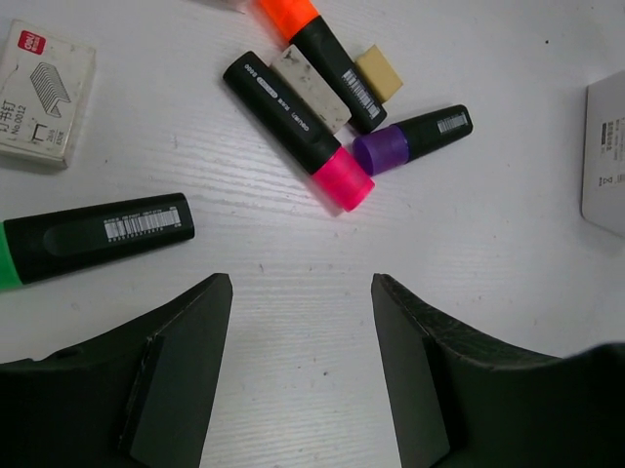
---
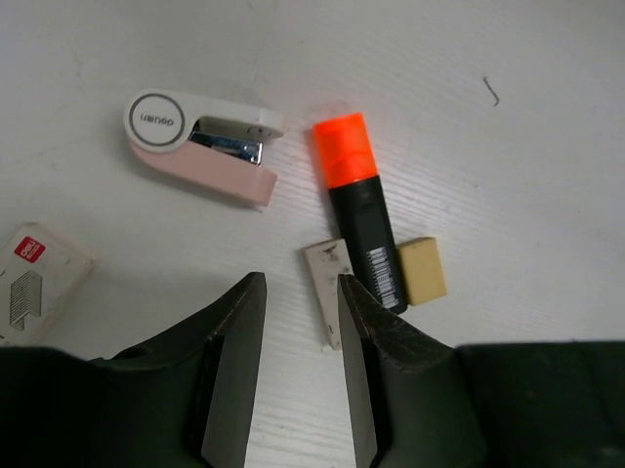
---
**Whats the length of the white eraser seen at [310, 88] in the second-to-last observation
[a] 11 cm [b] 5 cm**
[b] 5 cm

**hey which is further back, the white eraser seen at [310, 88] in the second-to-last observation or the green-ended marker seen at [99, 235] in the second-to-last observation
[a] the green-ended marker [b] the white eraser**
[b] the white eraser

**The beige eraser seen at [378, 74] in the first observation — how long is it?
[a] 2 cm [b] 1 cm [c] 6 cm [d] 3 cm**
[d] 3 cm

